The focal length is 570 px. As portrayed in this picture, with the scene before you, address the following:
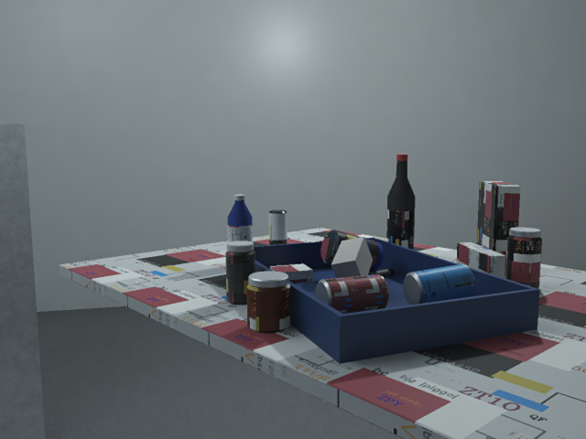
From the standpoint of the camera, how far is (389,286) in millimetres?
1322

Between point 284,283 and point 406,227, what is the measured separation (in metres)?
0.620

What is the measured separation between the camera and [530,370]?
33.15 inches

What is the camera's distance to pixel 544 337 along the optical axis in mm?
981

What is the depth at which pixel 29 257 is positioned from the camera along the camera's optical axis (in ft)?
7.358

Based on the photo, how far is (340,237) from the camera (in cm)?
134.6

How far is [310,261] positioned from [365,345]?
61.2 centimetres

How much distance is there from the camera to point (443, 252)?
1727 millimetres

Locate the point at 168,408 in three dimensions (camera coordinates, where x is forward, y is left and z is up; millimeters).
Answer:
(2702, 576, -880)

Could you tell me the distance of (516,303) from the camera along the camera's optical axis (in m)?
0.997

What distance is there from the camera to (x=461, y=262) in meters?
1.367

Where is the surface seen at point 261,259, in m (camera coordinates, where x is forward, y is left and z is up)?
(1.442, 0.079, -0.100)

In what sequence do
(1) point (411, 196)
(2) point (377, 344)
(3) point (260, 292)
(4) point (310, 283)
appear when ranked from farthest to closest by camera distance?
1. (1) point (411, 196)
2. (4) point (310, 283)
3. (3) point (260, 292)
4. (2) point (377, 344)

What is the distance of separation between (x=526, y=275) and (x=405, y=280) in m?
0.383

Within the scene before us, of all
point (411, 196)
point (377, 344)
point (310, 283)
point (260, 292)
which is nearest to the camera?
point (377, 344)

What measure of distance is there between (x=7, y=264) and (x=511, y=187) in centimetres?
180.7

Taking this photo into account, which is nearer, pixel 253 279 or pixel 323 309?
pixel 323 309

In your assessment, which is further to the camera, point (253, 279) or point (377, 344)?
point (253, 279)

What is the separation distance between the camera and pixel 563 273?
1.459 m

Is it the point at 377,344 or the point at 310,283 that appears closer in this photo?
the point at 377,344

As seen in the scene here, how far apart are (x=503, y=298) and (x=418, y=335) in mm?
178

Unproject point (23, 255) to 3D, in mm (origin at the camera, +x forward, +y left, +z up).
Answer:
(2227, 1023, -137)

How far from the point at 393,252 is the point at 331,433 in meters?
1.293
